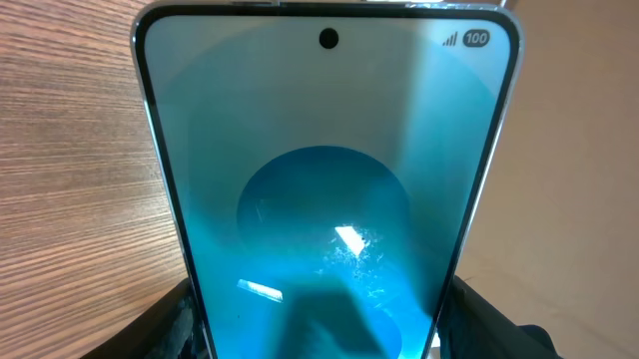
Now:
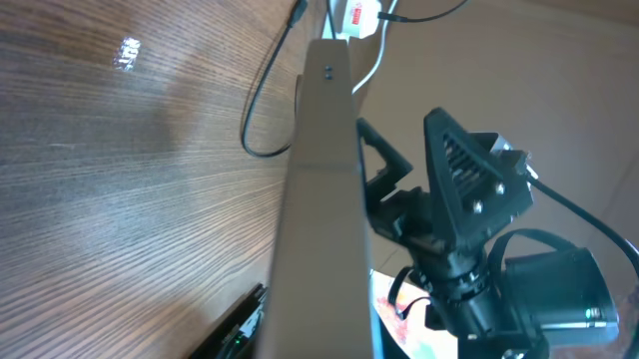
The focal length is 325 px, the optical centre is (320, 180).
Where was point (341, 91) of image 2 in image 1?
moved
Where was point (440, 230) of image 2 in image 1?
moved
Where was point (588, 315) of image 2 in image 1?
out of view
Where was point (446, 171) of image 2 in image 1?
moved
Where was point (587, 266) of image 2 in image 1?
moved
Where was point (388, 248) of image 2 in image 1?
[461, 272]
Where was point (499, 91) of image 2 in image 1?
out of view
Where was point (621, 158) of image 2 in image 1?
out of view
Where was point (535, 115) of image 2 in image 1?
out of view
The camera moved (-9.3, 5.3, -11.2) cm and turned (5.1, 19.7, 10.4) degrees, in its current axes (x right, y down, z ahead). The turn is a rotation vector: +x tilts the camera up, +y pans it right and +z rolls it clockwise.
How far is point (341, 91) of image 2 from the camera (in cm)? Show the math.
In image 1: it moved, so can't triangulate
Depth: about 11.0 cm
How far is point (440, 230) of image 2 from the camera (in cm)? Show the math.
In image 1: it moved, so can't triangulate
Depth: about 19.6 cm
